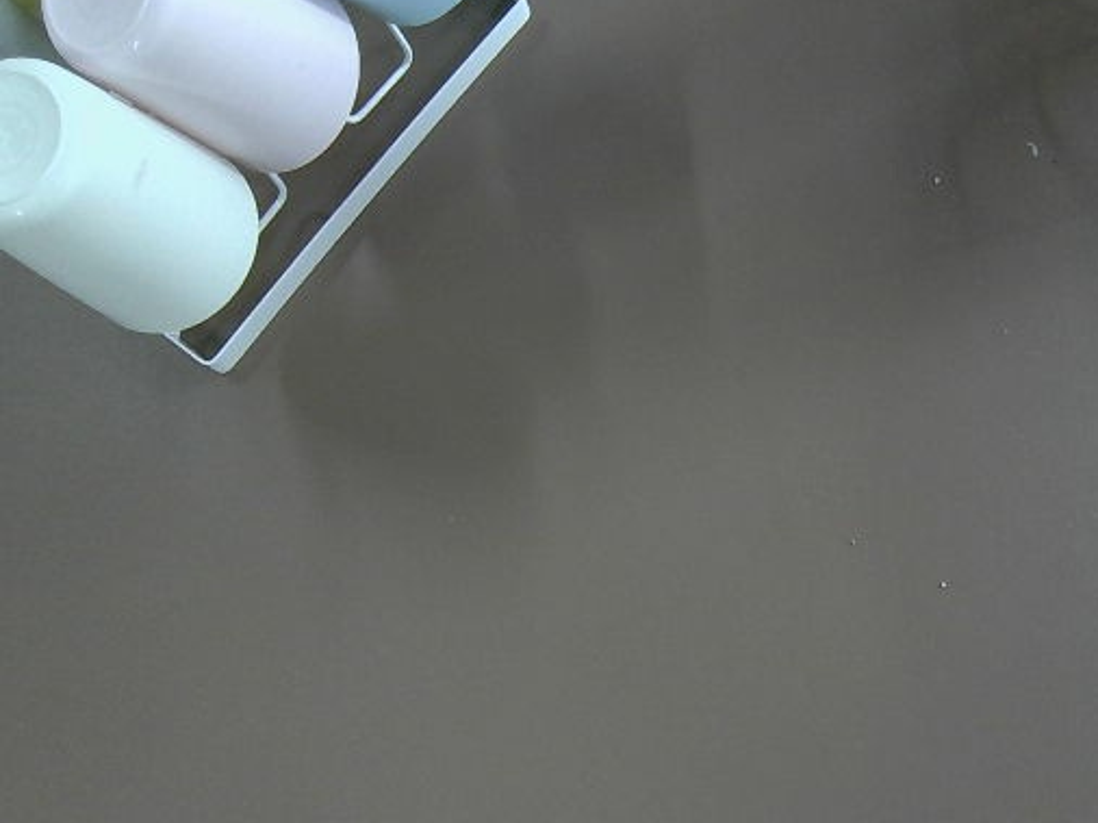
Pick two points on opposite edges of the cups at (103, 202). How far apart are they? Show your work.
True size ≈ 6.6 cm
Endpoints: (55, 285), (153, 118)
Apparent size = √((153 - 55)² + (285 - 118)²) = 194 px
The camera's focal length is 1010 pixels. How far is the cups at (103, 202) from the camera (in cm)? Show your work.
Depth = focal length × true size / apparent size = 1010 × 6.6 / 194 = 34.4 cm
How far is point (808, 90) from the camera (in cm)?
47.0
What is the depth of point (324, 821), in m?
0.432
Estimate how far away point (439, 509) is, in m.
0.450
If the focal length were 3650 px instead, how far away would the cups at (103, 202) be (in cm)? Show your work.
Depth = focal length × true size / apparent size = 3650 × 6.6 / 194 = 124.2 cm
